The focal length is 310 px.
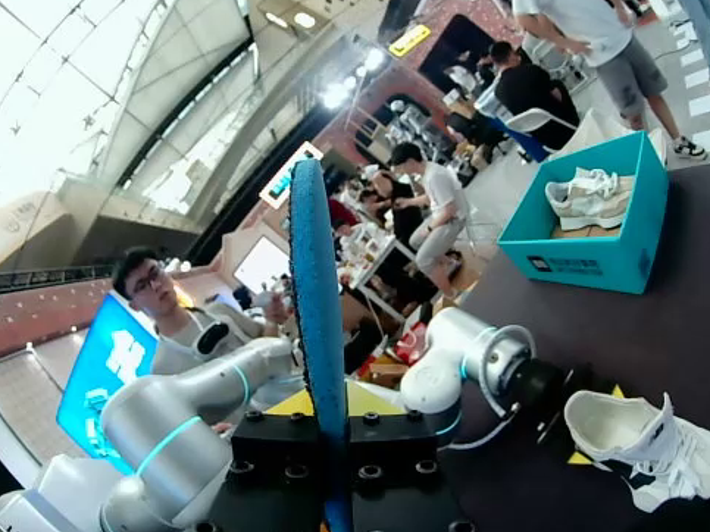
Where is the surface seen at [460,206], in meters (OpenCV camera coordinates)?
(0.797, -0.445, 2.204)

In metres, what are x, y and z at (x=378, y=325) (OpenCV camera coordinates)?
(0.203, 0.505, 2.598)

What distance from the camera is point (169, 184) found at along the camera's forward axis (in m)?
5.706

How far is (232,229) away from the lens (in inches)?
288.79

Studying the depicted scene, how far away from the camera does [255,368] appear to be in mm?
543

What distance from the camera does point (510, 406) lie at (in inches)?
16.02

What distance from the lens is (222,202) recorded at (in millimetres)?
7244

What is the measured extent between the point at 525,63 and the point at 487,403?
6.928 ft

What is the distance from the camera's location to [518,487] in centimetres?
35.0

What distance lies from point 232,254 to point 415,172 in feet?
19.844

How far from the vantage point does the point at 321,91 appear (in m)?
6.320

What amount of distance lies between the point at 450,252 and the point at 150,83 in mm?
5397

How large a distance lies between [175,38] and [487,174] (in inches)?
215.05

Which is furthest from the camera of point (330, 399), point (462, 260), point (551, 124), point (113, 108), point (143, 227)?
point (143, 227)

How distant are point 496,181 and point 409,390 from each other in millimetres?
3673

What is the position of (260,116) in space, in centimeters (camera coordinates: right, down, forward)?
(-203.4, -331.1, 605.4)

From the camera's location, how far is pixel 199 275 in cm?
660.9

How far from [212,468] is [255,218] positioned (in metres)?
7.575

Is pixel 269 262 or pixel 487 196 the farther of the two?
pixel 269 262

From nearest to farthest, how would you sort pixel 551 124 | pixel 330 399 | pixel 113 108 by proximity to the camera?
pixel 330 399 → pixel 551 124 → pixel 113 108

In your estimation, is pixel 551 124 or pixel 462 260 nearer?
pixel 551 124

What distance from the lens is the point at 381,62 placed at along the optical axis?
18.242 feet

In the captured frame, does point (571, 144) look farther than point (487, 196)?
No
